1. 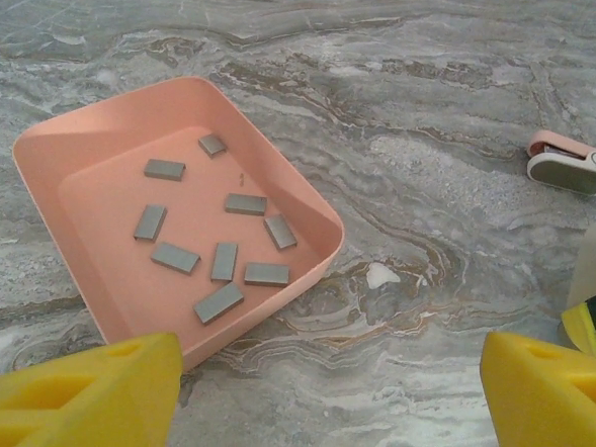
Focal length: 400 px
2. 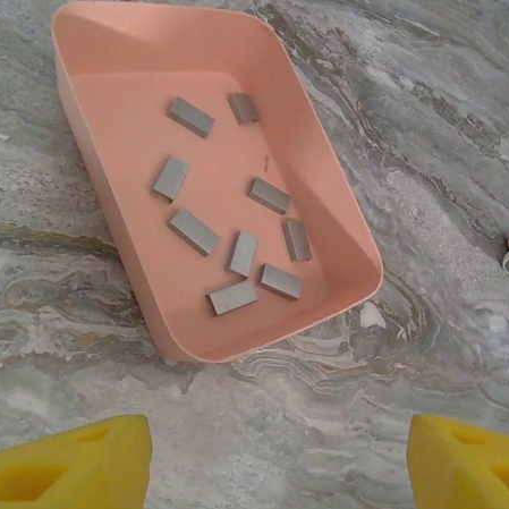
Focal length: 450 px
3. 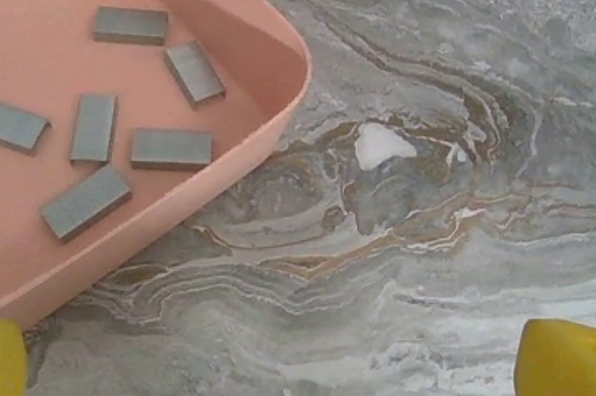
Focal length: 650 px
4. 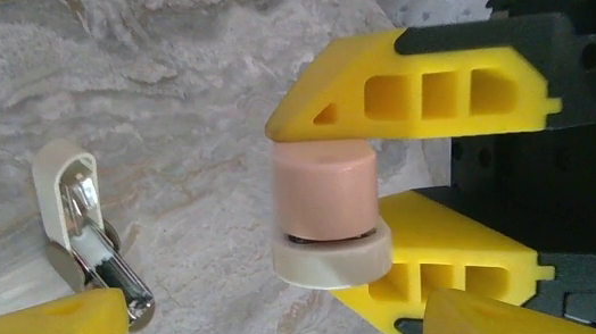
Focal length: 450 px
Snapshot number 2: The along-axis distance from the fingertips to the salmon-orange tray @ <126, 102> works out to 0.20 m.
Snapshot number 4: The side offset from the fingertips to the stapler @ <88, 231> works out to 0.10 m to the left.
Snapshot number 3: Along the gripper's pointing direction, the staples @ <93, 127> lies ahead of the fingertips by 0.12 m.
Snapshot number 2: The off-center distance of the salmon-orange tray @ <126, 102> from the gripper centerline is 0.09 m to the left.
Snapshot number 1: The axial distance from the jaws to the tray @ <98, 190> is 0.18 m.
